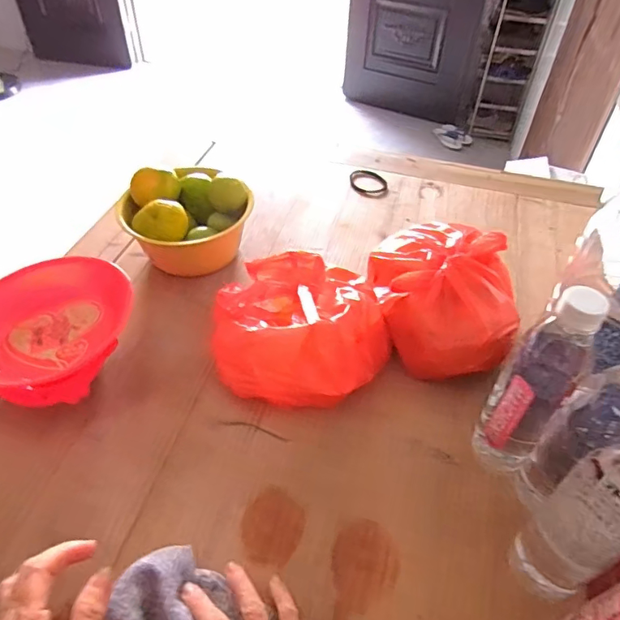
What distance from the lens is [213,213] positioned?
27.48 inches

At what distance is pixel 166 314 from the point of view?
66.1 centimetres

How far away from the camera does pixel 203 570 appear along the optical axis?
43.2cm

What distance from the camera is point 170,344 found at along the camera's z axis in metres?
0.622

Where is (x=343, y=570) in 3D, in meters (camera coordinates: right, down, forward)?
(0.030, 0.236, 0.442)

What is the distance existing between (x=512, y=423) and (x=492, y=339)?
0.115 meters

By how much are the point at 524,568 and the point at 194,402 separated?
0.370m

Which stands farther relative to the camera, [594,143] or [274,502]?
[594,143]

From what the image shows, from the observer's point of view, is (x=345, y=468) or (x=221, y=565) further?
(x=345, y=468)

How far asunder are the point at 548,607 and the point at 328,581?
188 millimetres

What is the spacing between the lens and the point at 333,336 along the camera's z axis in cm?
52.5

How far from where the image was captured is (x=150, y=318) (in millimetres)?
650

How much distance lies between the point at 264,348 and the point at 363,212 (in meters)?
0.377

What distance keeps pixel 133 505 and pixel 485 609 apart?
0.337 m

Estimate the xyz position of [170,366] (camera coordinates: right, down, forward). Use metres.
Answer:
(-0.170, 0.069, 0.596)

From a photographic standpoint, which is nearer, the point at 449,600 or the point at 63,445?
the point at 449,600

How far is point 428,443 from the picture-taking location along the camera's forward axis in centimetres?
52.2

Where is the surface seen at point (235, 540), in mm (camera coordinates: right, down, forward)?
(-70, 216, 458)

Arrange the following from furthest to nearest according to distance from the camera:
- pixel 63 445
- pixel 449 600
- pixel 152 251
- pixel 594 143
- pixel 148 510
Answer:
1. pixel 594 143
2. pixel 152 251
3. pixel 63 445
4. pixel 148 510
5. pixel 449 600

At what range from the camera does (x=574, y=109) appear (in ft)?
5.393

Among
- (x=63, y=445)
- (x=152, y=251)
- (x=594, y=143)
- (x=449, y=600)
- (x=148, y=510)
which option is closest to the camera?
(x=449, y=600)

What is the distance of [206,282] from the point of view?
0.712 metres

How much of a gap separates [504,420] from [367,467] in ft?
0.474
